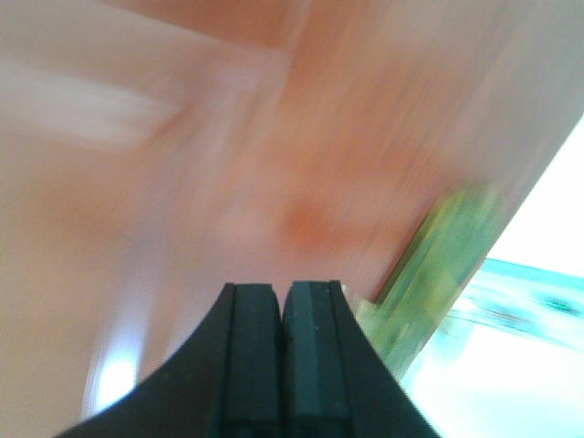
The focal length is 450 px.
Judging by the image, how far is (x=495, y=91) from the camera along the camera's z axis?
7.78 inches

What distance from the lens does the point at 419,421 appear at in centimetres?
6.8

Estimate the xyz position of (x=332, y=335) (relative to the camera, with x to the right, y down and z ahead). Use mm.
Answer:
(9, 26, 86)

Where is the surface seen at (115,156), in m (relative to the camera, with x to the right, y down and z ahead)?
(-0.068, -0.018, 0.185)

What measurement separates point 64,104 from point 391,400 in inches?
6.18

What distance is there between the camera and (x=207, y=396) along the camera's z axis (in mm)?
67

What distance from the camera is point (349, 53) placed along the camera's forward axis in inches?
6.90

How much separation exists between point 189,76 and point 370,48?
7.1 centimetres

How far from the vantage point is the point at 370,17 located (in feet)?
0.554

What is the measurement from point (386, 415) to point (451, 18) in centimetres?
15.6

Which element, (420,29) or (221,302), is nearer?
(221,302)

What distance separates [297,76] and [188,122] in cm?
4.7

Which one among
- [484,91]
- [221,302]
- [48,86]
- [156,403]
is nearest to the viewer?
[156,403]

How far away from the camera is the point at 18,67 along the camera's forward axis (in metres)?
0.163

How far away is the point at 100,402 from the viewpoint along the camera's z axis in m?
0.267

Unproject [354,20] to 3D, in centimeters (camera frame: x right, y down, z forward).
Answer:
(2.7, -6.7, 16.9)

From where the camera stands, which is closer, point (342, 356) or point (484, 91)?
point (342, 356)

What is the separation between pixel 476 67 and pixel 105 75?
5.83 inches

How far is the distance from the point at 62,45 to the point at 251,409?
14.5 cm

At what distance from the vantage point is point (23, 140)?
177 mm

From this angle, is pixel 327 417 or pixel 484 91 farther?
pixel 484 91

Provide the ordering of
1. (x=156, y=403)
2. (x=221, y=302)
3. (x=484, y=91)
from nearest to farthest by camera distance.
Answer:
(x=156, y=403) → (x=221, y=302) → (x=484, y=91)

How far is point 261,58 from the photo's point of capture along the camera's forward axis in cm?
17.0
